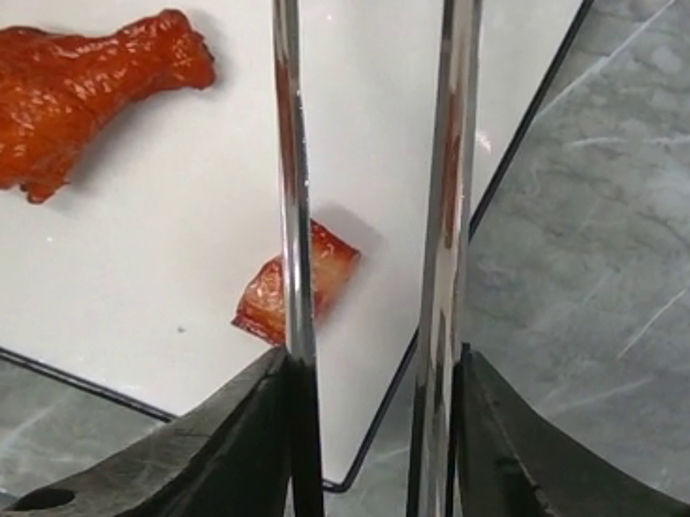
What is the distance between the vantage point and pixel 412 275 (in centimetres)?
20.6

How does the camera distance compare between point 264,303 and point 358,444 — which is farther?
point 358,444

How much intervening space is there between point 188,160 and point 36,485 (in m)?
0.110

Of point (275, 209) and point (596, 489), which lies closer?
point (596, 489)

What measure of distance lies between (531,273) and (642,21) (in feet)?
0.265

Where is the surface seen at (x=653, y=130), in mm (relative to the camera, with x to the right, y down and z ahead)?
(94, -39, 219)

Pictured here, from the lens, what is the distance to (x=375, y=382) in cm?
20.8

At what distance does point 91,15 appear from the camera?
19.0cm

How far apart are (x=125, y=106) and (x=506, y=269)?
0.117m

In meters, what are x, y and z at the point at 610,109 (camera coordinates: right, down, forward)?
(0.079, -0.044, 0.216)

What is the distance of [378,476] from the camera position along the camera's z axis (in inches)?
9.23

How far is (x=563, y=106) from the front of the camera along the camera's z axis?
215mm

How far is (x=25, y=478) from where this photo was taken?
0.224 meters

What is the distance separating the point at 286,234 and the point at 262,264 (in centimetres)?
3.7

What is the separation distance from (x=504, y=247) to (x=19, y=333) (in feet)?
0.452

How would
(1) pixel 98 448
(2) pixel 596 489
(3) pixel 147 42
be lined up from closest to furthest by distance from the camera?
(2) pixel 596 489 < (3) pixel 147 42 < (1) pixel 98 448

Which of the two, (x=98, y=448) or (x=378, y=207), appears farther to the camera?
(x=98, y=448)

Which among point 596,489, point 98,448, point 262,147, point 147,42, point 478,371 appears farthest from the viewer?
point 98,448

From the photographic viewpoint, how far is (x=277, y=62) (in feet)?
0.636

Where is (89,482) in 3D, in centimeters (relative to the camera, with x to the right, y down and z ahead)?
(-2.8, 2.5, 8.4)

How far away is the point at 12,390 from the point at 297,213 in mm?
109

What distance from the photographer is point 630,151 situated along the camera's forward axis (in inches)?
8.63

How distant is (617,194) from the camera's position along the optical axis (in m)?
0.222
